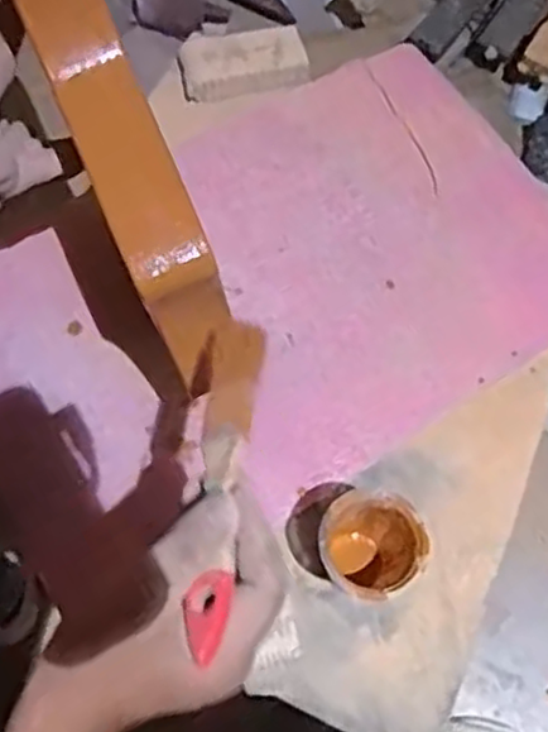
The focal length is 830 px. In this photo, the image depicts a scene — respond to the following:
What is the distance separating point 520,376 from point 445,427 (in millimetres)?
83

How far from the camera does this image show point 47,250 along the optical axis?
714mm

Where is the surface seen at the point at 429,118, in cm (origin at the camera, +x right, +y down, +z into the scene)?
(14.8, -23.5, 76.8)

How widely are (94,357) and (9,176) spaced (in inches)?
8.71

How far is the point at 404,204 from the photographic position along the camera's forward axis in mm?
739

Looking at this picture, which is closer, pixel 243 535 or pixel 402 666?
pixel 243 535

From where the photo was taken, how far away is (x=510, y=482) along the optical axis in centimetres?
67.8

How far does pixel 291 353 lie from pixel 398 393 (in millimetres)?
95

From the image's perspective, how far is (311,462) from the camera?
660 mm

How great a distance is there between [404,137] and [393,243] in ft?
0.37

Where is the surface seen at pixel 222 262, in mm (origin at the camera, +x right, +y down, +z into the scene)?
(-44, -91, 712)

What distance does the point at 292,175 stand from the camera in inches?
29.46

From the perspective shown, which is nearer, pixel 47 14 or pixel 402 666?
pixel 47 14

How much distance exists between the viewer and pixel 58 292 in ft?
2.30

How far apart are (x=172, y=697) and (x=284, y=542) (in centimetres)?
28.4

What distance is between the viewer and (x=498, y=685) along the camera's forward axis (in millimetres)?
1002

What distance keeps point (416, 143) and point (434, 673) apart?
17.81 inches

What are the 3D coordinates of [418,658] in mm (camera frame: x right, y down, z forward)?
(106, 210, 622)

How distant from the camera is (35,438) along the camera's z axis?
0.66 metres

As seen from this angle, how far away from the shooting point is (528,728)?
98.1 centimetres
